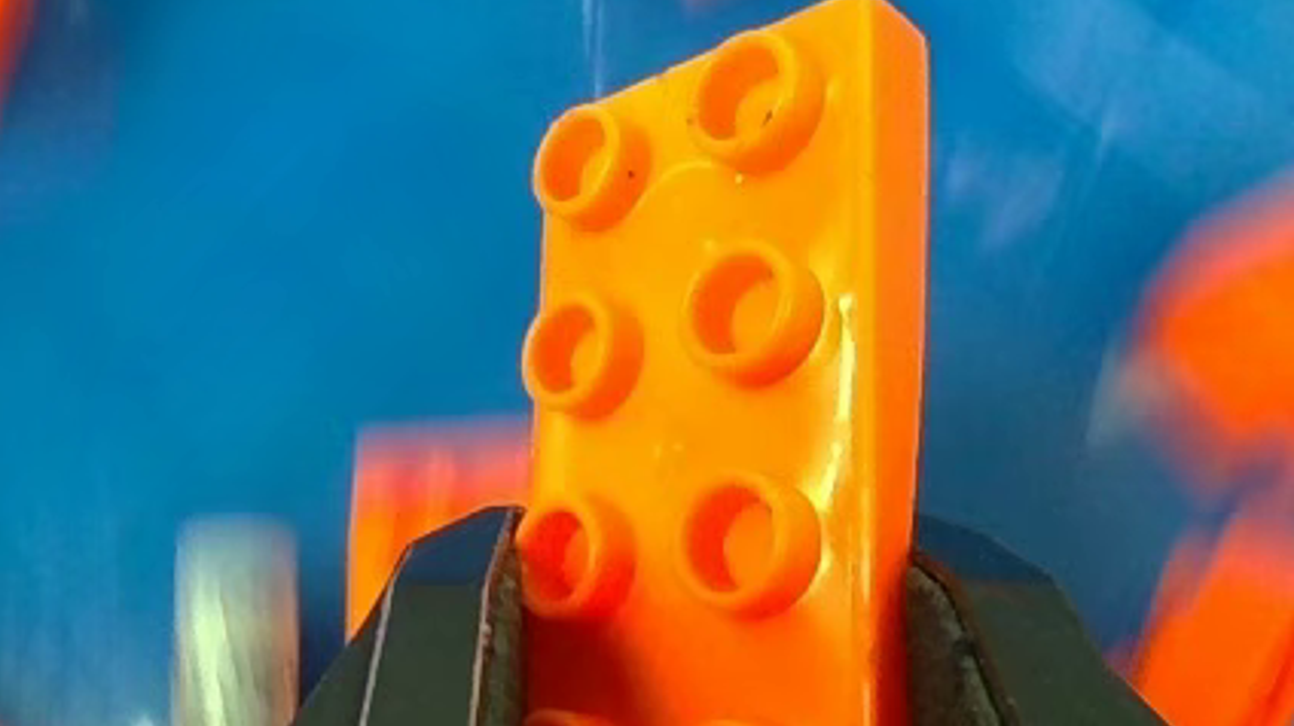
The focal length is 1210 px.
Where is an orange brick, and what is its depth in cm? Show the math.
Position in the image: (721, 355)
Opposite edges: (536, 457), (914, 461)
Size in the image = sqrt((914 - 536)^2 + (461 - 457)^2) = 378 px
Real size ≈ 3.0 cm
Distance from the camera = focal length * real size / size in the image = 1210 * 3.0 / 378 = 9.6 cm
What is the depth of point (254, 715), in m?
0.13
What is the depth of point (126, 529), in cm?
14.7
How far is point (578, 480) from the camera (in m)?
0.10
